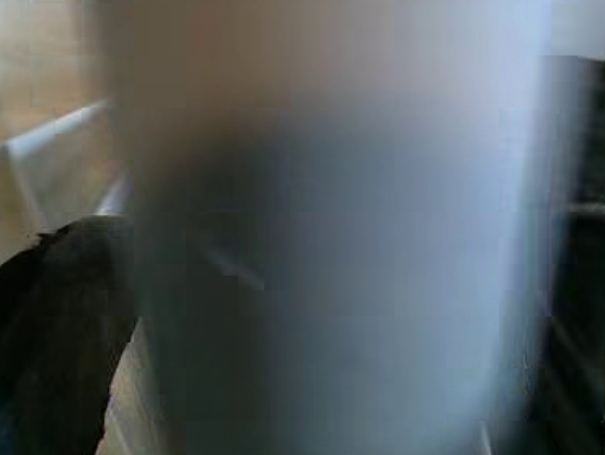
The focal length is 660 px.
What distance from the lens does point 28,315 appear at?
7.0 centimetres

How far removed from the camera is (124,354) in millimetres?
87

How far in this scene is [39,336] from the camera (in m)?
0.069

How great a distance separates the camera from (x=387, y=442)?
0.064m

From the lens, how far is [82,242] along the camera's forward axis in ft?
0.253

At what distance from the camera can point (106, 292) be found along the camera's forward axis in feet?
0.253

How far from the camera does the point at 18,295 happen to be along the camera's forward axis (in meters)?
0.071

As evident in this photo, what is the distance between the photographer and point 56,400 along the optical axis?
0.222ft

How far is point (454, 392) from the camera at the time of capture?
0.066 metres
